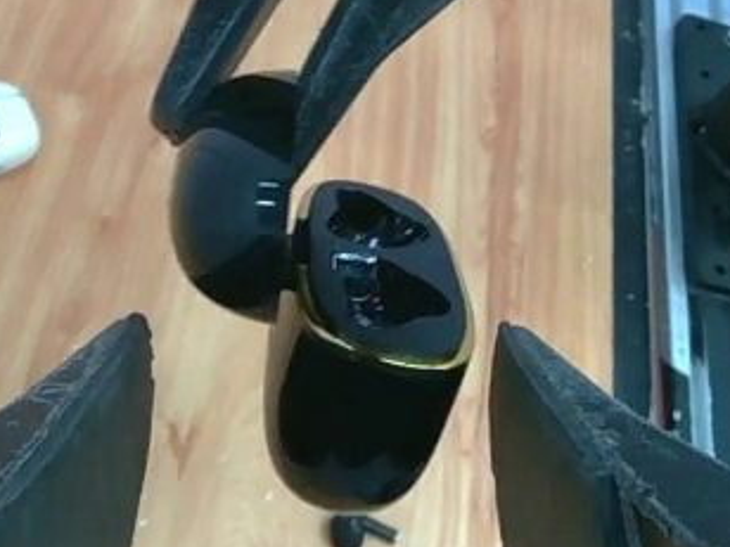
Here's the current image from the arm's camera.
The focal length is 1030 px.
Find the distance between the spot at pixel (69, 117) and the spot at pixel (600, 297). I need it in meters. -> 0.287
Distance of the spot at pixel (212, 62) relative to the spot at pixel (247, 519)? I need it in meters. -> 0.331
What distance separates the spot at pixel (247, 519) from the camera? I need it in meters. -> 0.436
distance camera the spot at pixel (240, 273)
I need it in meters. -> 0.126
How far back from the lens is the spot at pixel (600, 297)? I need it in meters. -> 0.544
Need to know how much deeper the spot at pixel (69, 117) is than the spot at pixel (212, 62). I need it in meters. -> 0.365
What's the z-distance of the spot at pixel (591, 48) from the camera? I need it in meters. -> 0.628
